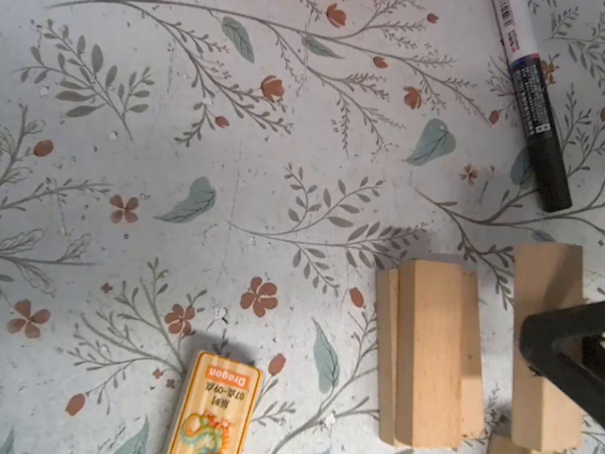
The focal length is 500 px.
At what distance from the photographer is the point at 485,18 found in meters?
0.30

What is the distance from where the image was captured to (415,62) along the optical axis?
0.28 metres

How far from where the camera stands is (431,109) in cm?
27.5

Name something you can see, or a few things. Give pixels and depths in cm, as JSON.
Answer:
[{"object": "dragon-printed block", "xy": [204, 443], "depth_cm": 19.6}]

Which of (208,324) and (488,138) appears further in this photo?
(488,138)

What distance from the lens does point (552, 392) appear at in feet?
0.64

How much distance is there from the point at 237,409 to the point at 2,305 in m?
0.10

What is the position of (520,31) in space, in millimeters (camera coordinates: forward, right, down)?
(286, 121, -101)

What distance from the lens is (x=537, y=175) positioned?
0.28m

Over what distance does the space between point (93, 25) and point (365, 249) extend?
0.15 meters

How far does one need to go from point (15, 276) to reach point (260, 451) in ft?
0.40

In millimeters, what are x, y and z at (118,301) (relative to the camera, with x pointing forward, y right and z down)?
(207, -76, 29)

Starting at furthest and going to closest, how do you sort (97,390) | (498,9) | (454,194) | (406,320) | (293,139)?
(498,9) → (454,194) → (293,139) → (406,320) → (97,390)

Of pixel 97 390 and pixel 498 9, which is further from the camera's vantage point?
pixel 498 9

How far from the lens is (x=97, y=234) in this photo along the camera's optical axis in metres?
0.21

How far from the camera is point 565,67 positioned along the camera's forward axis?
1.029 feet

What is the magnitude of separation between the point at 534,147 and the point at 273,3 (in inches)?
6.26

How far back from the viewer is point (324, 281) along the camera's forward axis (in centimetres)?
23.9
